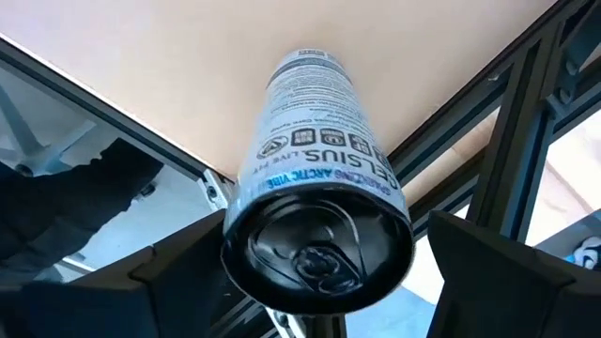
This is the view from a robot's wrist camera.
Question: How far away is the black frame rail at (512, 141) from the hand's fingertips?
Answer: 11.0 cm

